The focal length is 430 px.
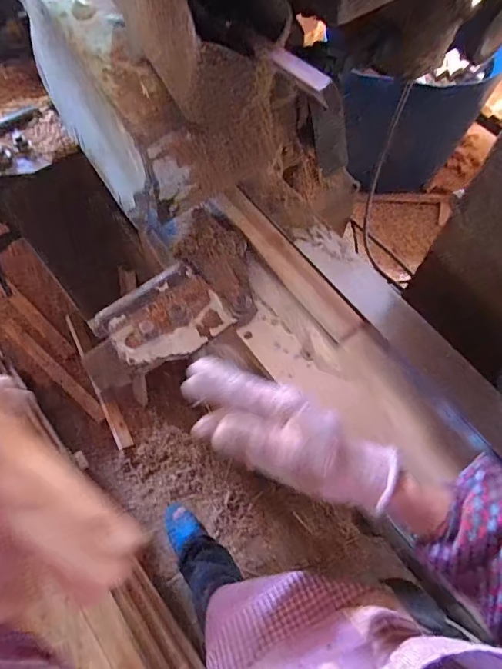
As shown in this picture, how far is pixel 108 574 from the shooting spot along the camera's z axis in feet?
0.92

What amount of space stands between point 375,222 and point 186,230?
1430 mm

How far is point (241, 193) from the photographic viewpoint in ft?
2.11

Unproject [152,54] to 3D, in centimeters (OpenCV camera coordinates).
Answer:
(-10.5, -29.9, 46.3)

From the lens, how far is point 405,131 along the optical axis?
1.89m

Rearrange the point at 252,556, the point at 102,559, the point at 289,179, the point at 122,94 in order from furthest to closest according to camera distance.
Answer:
1. the point at 252,556
2. the point at 289,179
3. the point at 122,94
4. the point at 102,559

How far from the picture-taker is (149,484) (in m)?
1.30

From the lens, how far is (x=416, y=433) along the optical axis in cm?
53.4

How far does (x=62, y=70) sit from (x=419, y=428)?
0.64 meters

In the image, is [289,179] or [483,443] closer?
[483,443]

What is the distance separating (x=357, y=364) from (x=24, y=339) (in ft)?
4.12

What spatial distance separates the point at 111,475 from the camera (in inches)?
51.94

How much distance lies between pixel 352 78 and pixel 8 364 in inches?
42.26

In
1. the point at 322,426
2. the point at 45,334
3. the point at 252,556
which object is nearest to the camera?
the point at 322,426

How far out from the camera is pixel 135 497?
1295mm

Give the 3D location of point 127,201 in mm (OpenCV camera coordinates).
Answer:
(-166, -179, 584)

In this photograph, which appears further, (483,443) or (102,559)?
(483,443)

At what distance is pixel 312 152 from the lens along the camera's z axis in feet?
2.96

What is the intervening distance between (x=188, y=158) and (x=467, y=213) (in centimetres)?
34.9

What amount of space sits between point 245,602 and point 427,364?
466 millimetres

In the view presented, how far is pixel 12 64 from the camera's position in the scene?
76.9 cm

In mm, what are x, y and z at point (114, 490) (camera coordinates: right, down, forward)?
(-411, 468, 1305)

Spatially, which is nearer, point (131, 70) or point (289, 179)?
point (131, 70)
